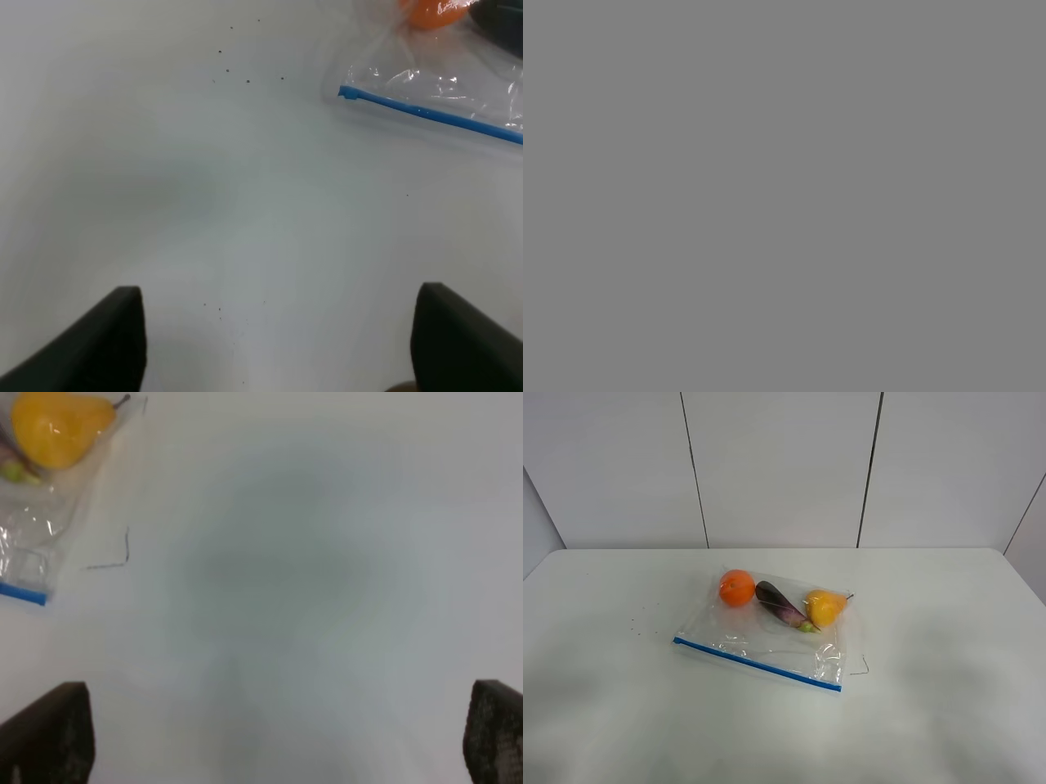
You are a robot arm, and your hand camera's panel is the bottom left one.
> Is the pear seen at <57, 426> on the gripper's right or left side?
I'd say left.
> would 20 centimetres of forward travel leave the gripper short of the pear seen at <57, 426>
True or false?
true
